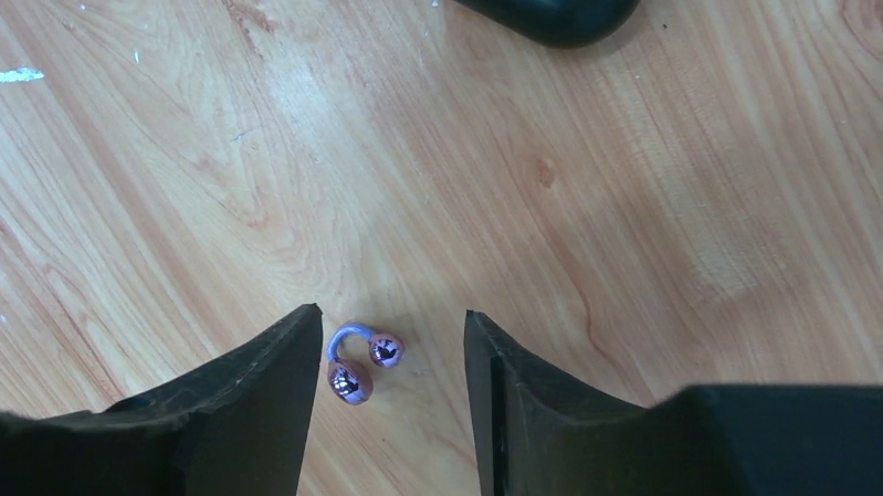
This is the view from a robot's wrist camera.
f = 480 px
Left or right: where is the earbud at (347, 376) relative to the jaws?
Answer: left
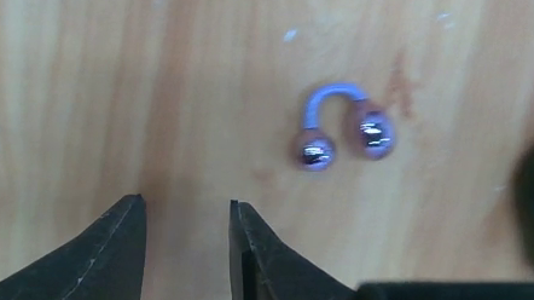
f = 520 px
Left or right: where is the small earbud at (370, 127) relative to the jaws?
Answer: right
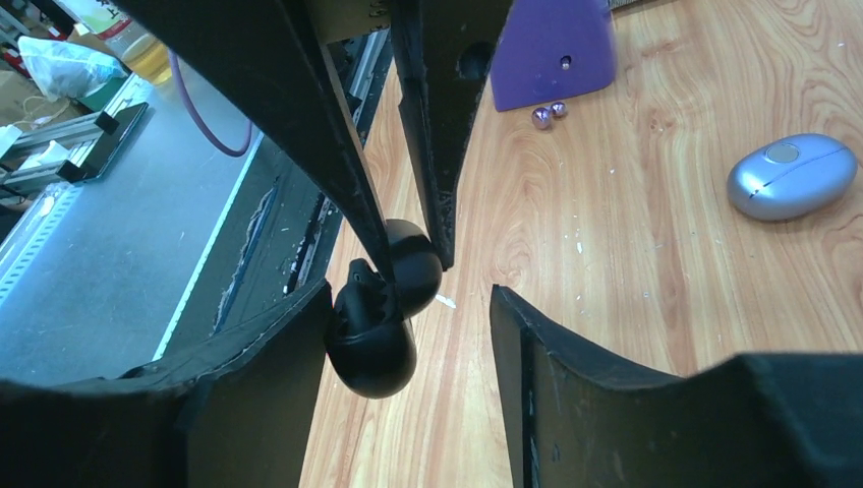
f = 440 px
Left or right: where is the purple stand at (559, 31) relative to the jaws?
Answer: right
